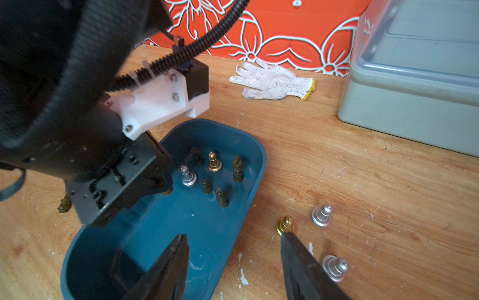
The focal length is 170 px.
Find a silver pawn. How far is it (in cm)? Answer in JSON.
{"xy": [188, 180], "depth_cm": 27.8}
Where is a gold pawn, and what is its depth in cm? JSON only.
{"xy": [285, 224], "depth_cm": 20.7}
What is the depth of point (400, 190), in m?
0.25
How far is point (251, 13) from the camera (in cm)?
46.8
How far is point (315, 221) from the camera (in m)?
0.23
